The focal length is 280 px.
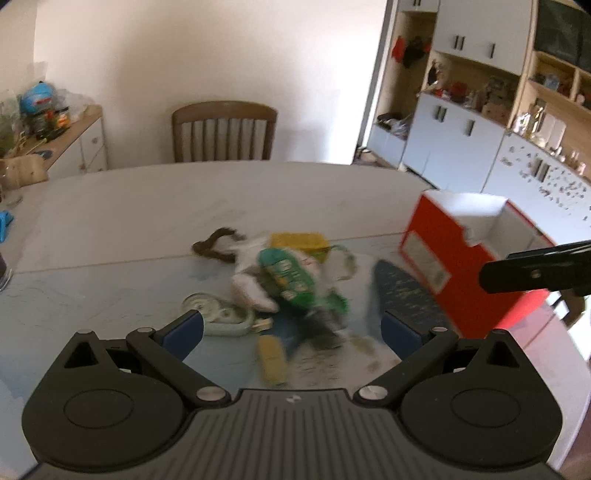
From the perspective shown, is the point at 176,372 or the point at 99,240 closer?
the point at 176,372

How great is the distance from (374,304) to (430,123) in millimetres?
2525

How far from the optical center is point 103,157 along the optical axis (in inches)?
37.14

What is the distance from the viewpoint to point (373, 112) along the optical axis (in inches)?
113.40

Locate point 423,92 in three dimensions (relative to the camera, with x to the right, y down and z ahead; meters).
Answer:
(1.271, -1.504, 2.177)

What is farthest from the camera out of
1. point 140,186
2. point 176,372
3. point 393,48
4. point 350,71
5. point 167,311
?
point 393,48

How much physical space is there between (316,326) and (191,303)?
13.1 cm

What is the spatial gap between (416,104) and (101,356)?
2.95 m

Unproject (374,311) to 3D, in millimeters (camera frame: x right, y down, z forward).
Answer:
(99, 81, 323)

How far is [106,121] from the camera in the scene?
912 millimetres

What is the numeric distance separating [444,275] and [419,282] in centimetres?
4.6

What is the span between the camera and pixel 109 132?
0.95 metres

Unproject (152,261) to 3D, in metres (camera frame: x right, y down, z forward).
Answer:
(-0.185, 0.020, 0.330)

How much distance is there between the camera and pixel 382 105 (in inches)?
111.90

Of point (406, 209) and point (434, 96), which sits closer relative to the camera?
point (406, 209)

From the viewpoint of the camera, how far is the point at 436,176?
7.463ft

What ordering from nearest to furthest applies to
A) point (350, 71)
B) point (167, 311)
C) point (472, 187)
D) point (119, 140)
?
1. point (167, 311)
2. point (119, 140)
3. point (350, 71)
4. point (472, 187)

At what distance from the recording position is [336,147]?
144.0 centimetres

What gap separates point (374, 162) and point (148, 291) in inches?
120.08

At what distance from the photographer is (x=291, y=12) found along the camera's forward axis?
0.89m

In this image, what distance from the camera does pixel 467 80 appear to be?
6.374 ft

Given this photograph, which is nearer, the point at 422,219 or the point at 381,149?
the point at 422,219

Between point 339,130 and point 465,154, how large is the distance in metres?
1.32
